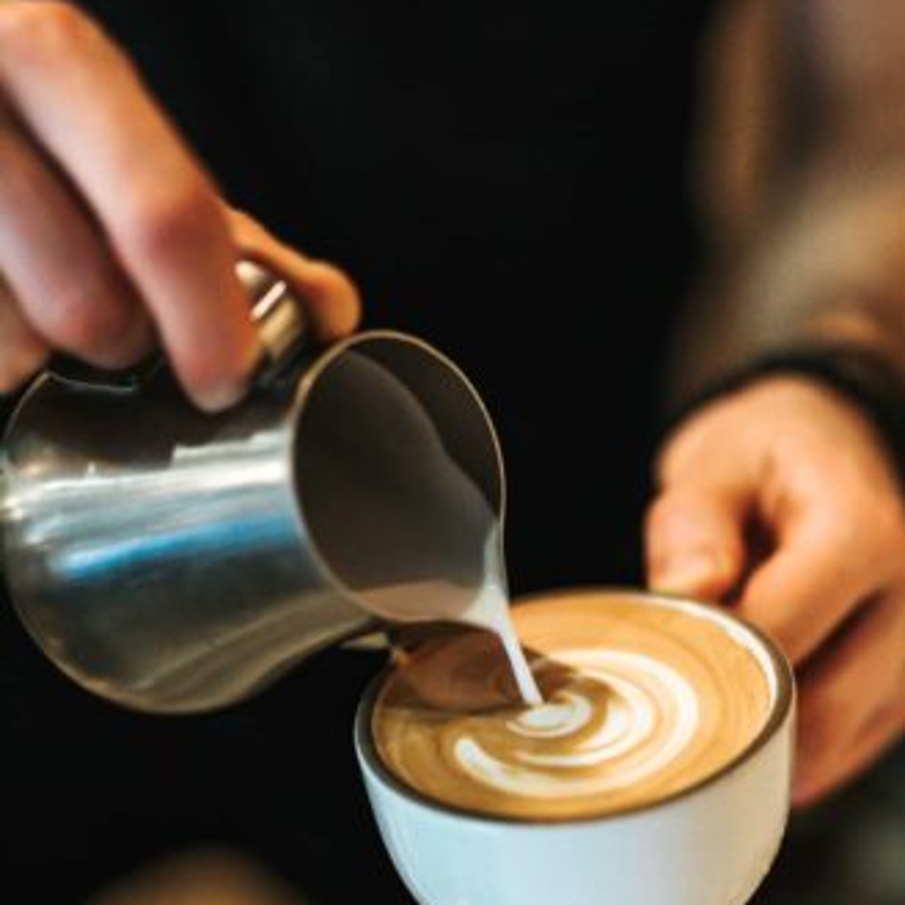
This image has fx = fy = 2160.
By my estimate, the white ceramic cup is 47 centimeters from the camera.
Of the point at (166, 441) and the point at (722, 678), the shallower in depth is the point at (166, 441).
The point at (89, 466) is at a depth of 46 centimeters.
From where the picture was taken, the point at (188, 592) is about 47 centimeters away.
A string stretched from the white ceramic cup located at (603, 854) to the point at (166, 441) would measure 13 centimeters.
Going straight from the point at (722, 678) to the point at (89, 466) covers 16 centimeters.
